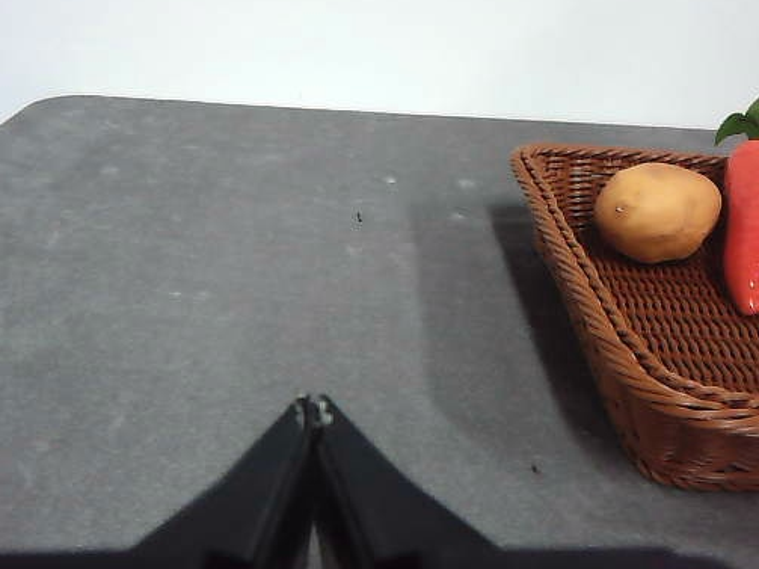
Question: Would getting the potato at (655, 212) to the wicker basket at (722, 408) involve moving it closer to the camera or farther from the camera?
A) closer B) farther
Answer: A) closer

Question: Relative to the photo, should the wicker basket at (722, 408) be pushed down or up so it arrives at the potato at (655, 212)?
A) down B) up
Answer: B) up

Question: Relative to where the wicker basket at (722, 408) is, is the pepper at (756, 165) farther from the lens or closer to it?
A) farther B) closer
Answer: A) farther

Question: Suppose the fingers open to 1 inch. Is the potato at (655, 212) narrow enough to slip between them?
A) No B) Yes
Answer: A) No

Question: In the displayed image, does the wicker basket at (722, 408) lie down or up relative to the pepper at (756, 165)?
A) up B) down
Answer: B) down

